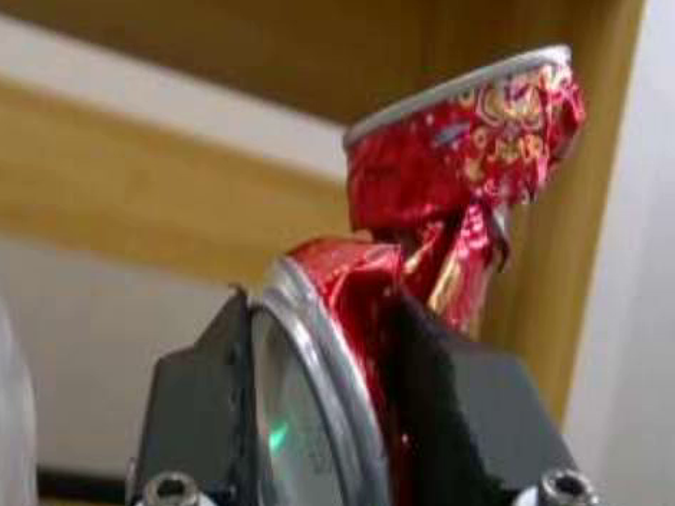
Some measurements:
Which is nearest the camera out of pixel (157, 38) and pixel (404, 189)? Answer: Pixel (404, 189) is closer to the camera.
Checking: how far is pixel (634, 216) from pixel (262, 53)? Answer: ~1080 mm
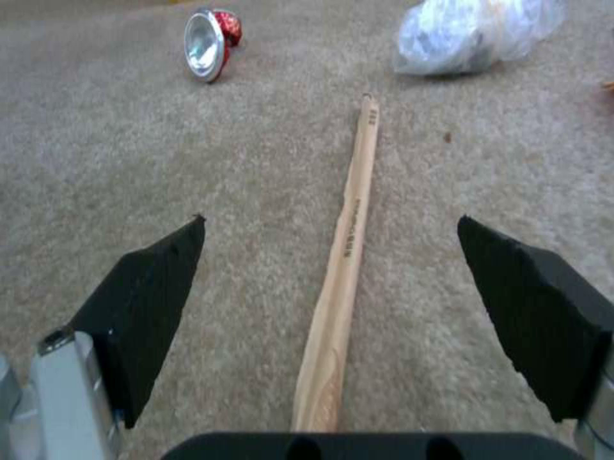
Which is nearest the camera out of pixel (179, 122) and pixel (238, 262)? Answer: Pixel (238, 262) is closer to the camera.
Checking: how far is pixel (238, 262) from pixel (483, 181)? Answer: ~174 mm
